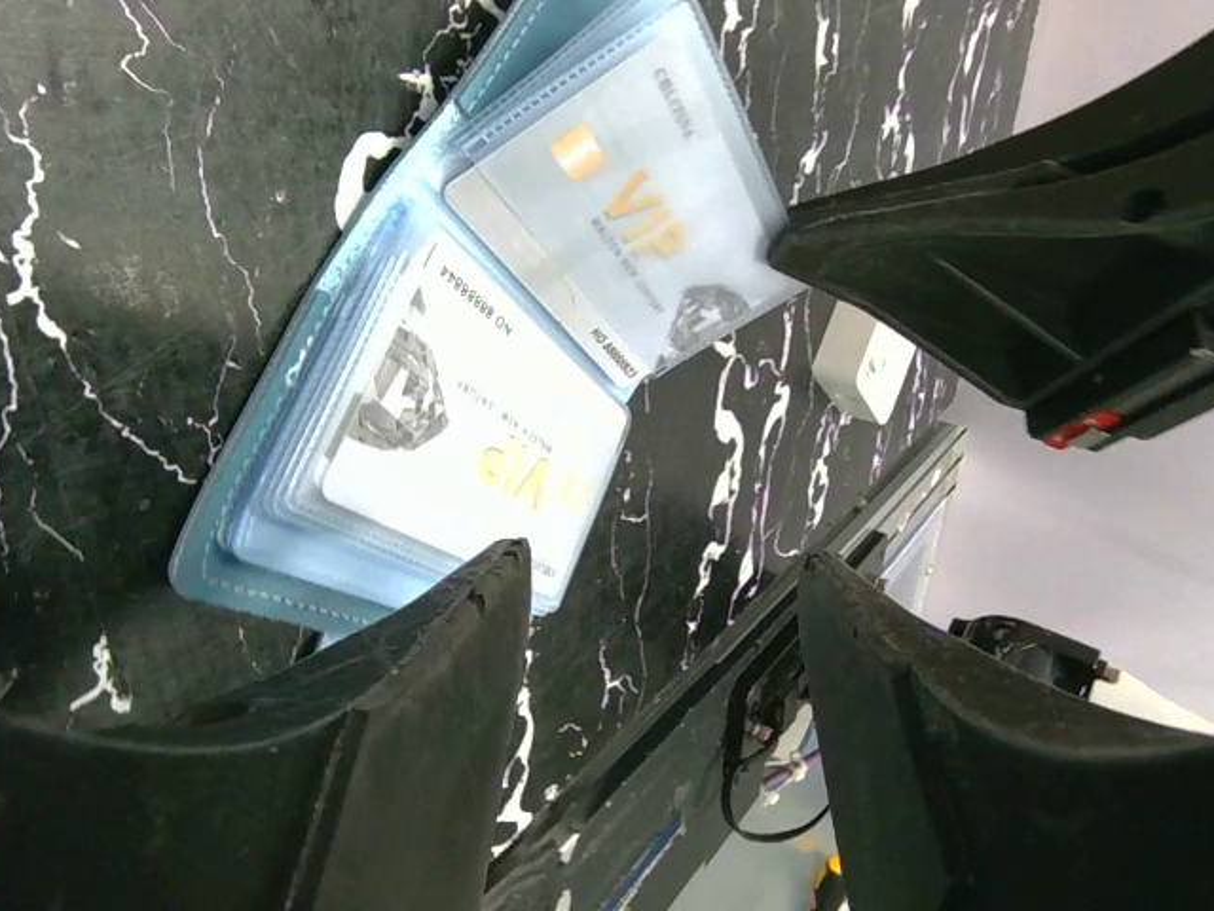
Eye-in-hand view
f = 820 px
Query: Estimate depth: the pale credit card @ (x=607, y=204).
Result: It's about 176 millimetres away.
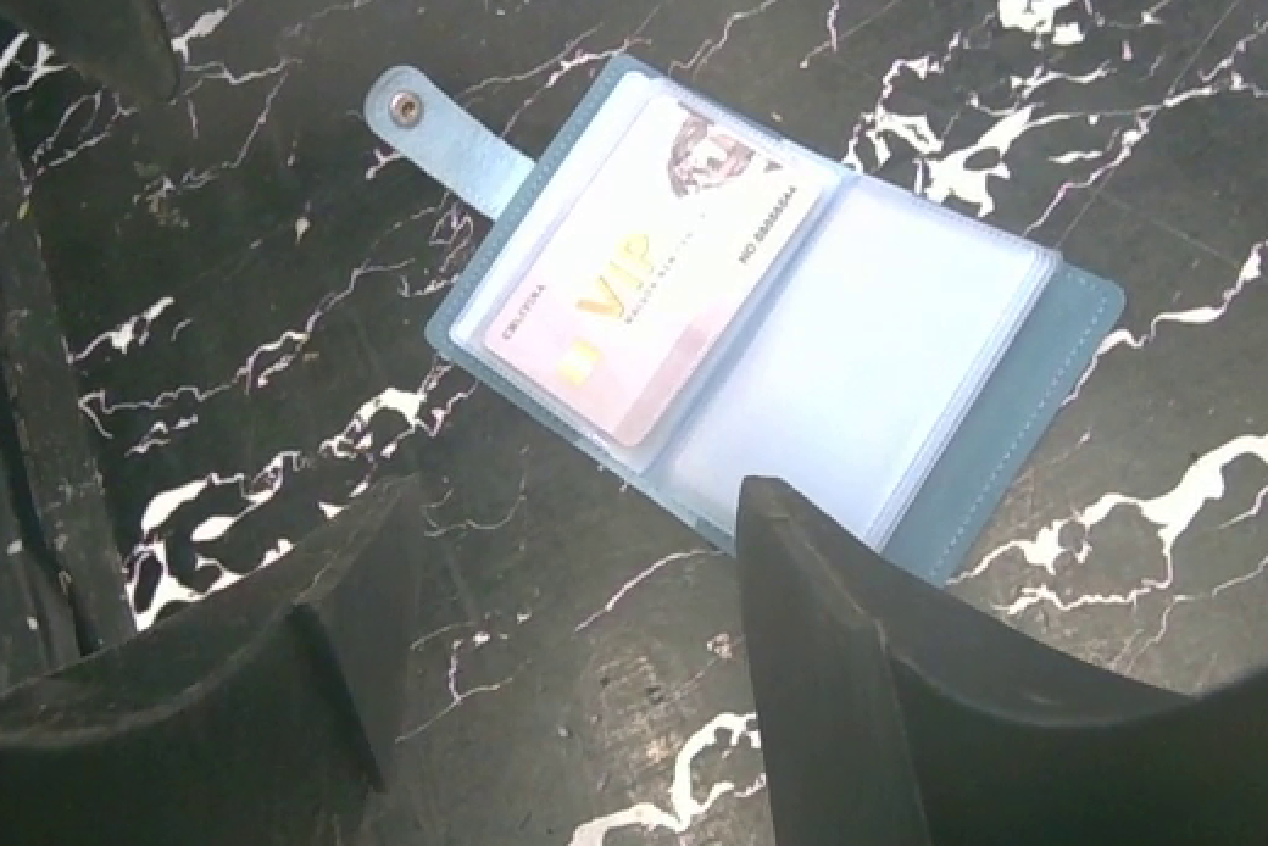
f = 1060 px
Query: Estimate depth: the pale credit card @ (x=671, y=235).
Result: It's about 287 millimetres away.
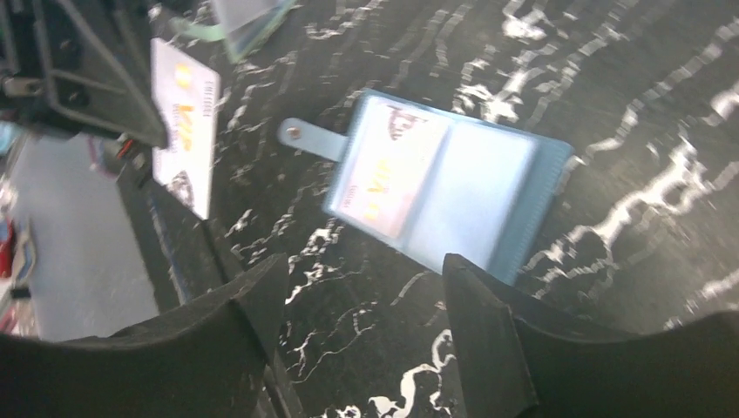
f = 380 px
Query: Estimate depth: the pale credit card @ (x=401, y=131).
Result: It's about 268 millimetres away.
